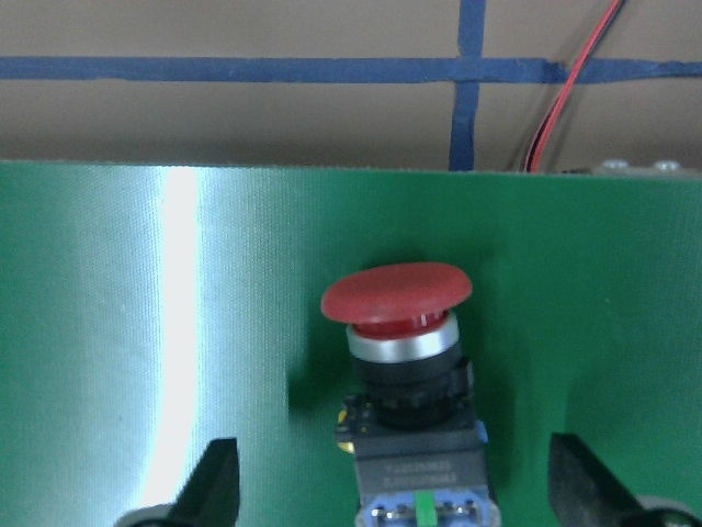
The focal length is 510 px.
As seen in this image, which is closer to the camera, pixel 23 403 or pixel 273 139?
pixel 23 403

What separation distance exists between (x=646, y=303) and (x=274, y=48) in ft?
0.57

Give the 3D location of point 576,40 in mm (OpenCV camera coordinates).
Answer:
(90, -90, 205)

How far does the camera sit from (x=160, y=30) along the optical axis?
224 millimetres

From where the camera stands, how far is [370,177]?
151 millimetres

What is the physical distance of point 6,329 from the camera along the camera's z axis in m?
0.17

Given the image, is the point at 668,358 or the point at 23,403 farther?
the point at 23,403

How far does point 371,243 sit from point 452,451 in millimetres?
63

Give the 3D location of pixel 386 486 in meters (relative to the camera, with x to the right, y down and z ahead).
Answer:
(0.009, 0.061, 0.139)

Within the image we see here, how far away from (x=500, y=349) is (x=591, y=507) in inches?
1.94

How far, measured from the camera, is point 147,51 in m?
0.23

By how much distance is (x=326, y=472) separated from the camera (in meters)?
0.17

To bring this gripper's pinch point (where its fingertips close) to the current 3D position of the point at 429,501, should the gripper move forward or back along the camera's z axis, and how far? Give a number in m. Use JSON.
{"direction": "back", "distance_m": 0.022}

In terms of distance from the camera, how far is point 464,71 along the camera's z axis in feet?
0.69

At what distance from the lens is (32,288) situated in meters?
0.17

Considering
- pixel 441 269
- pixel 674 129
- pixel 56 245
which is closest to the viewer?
pixel 441 269

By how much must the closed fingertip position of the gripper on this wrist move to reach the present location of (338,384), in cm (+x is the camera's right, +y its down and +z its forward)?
(-1.6, -1.9, 0.2)

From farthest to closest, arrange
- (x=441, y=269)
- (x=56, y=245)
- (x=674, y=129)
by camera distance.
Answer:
(x=674, y=129), (x=56, y=245), (x=441, y=269)

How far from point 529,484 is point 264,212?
0.388 ft

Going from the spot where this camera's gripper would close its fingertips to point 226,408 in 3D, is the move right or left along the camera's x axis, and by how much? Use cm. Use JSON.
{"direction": "left", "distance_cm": 5.3}

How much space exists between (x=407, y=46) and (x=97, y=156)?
14.9cm

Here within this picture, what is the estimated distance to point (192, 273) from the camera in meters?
0.16

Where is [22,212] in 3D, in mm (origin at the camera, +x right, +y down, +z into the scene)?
(-109, -17, 167)

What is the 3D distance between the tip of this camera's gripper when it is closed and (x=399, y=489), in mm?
22

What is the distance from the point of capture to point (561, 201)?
14.6 cm

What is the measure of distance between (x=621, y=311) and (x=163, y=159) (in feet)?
0.64

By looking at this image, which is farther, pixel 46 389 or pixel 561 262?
pixel 46 389
